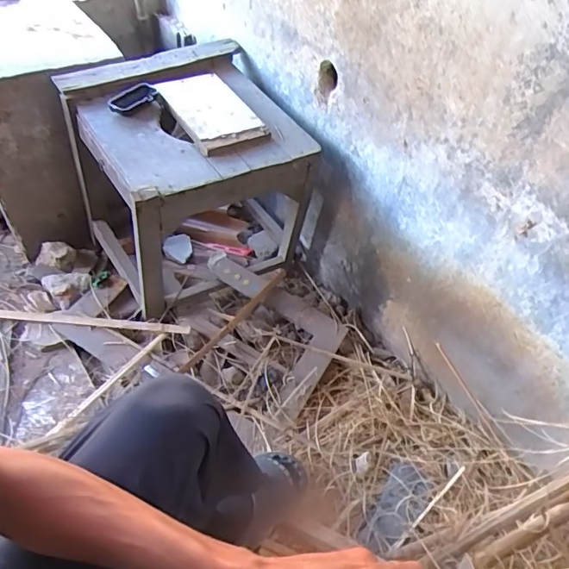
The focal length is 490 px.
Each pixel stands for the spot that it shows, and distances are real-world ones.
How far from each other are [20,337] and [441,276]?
0.939 meters

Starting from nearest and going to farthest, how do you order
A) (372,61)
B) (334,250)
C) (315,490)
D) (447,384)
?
(372,61), (315,490), (447,384), (334,250)

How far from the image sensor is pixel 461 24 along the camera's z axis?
74.8 cm

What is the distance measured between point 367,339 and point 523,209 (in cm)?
56.7

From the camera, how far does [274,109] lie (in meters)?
1.124

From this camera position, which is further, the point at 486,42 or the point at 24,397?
the point at 24,397

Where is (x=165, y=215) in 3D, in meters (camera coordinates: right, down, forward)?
(-0.230, -0.134, 0.951)

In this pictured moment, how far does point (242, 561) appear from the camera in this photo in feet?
1.240

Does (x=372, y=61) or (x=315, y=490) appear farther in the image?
(x=315, y=490)

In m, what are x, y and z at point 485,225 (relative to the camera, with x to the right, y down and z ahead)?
(0.353, -0.103, 0.859)

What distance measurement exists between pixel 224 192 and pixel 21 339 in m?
0.591

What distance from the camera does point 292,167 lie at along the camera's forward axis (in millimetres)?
1000

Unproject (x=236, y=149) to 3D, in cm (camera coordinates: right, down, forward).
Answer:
(-9.9, -27.9, 101.6)

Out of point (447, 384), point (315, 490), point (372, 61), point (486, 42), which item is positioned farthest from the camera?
point (447, 384)

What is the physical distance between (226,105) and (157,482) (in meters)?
0.839

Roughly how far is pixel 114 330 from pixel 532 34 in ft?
3.202

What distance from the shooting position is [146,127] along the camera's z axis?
3.353ft

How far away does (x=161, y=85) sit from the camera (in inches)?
42.25

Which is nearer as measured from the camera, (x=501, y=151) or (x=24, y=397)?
(x=501, y=151)

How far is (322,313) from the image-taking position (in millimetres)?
1233

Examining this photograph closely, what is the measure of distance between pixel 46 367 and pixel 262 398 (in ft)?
1.601

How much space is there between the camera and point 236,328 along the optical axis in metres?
1.188

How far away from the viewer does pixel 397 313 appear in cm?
115.7
